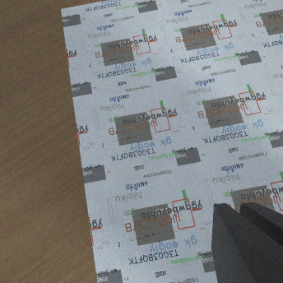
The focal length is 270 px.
Input: What distance along the pointing axis separates the jaws from the sheet of paper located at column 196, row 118? Tell me briefly.
Output: Close to 4.5 inches.
Input: which way in the cam pic up or down so the jaws face the sheet of paper
Tell me briefly.
Output: Up, toward the sheet of paper.
